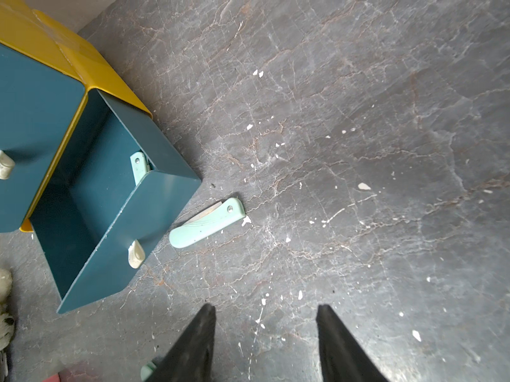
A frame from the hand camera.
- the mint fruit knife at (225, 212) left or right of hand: Left.
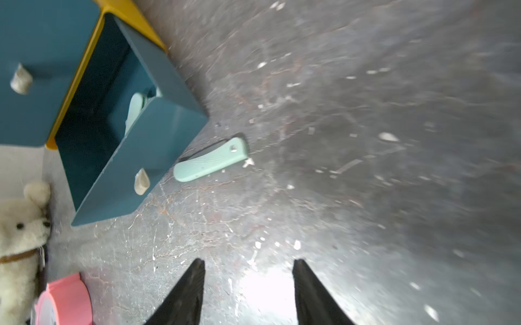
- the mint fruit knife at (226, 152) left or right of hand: Left.
